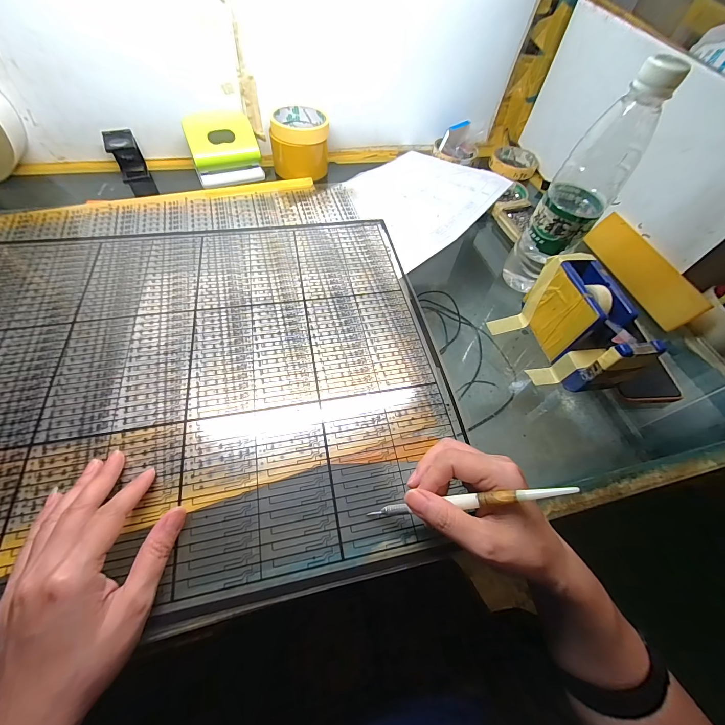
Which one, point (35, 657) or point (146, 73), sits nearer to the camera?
point (35, 657)

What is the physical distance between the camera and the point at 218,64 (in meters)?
0.46

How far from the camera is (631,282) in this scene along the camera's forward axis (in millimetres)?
446

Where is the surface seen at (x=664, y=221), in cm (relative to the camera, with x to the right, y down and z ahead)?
(40.1, -18.7, 42.4)

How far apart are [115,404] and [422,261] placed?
0.39 meters

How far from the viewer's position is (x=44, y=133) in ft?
1.57

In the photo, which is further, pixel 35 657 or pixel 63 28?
pixel 63 28

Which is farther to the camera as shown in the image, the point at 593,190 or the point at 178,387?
the point at 593,190

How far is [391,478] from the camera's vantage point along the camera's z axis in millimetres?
281

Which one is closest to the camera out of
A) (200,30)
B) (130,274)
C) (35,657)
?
(35,657)

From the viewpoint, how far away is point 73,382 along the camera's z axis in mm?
304

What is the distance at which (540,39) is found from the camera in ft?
1.81

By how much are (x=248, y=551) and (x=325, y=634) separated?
271mm

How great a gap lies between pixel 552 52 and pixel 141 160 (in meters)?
0.71

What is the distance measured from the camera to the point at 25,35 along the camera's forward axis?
1.298 feet

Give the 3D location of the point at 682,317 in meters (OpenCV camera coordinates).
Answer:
(0.394, -0.056, 0.394)

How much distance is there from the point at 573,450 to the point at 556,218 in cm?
35.1

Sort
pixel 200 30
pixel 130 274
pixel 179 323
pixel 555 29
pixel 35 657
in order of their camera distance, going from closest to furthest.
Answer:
pixel 35 657, pixel 179 323, pixel 130 274, pixel 200 30, pixel 555 29

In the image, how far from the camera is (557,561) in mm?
222

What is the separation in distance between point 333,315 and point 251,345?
9.8cm

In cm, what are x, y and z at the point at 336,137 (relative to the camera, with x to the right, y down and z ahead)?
(-4.8, -41.6, 59.0)

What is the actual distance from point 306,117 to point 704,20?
2.074 feet

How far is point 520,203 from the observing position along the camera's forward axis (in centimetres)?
51.5
